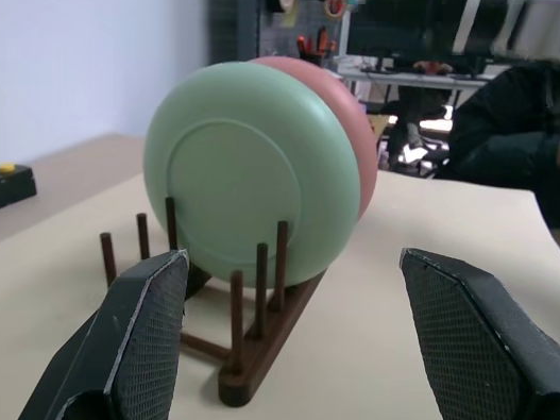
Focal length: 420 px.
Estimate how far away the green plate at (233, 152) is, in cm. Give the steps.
True size ~ 17.3 cm
Opposite edges: (179, 86), (327, 266)
Size in the image = sqrt((327 - 179)**2 + (266 - 86)**2) = 233 px
Depth = focal length * true size / size in the image = 420 * 17.3 / 233 = 31.2 cm
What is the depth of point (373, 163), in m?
0.352
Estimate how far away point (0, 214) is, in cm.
54.5
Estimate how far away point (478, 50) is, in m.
0.352
